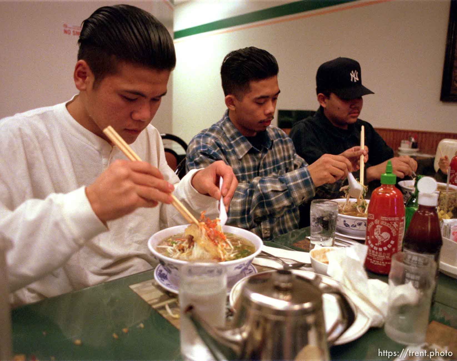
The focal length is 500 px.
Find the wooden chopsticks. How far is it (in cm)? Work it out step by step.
Location: (135, 157)
Opposite edges: (106, 128), (199, 227)
Apparent size = √((199 - 106)² + (227 - 128)²) = 136 px
Physical size ≈ 23.3 cm
Distance from the camera = focal length × physical size / apparent size = 500 × 23.3 / 136 = 85.7 cm
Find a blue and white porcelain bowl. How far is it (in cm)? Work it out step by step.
Location: (229, 264)
Opposite edges: (149, 250), (260, 251)
Apparent size = √((260 - 149)² + (251 - 250)²) = 111 px
Physical size ≈ 19.2 cm
Distance from the camera = focal length × physical size / apparent size = 500 × 19.2 / 111 = 86.5 cm
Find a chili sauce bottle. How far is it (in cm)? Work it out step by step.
Location: (425, 225)
Opposite edges: (426, 177), (432, 298)
Apparent size = √((432 - 426)² + (298 - 177)²) = 121 px
Physical size ≈ 21.3 cm
Distance from the camera = focal length × physical size / apparent size = 500 × 21.3 / 121 = 88.0 cm
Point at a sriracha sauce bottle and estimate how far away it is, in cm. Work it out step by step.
Location: (384, 223)
Opposite edges: (379, 273), (390, 161)
Apparent size = √((390 - 379)² + (273 - 161)²) = 113 px
Physical size ≈ 21.2 cm
Distance from the camera = focal length × physical size / apparent size = 500 × 21.2 / 113 = 93.8 cm
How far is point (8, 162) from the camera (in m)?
0.922
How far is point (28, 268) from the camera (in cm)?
76.2
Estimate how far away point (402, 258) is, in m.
0.786
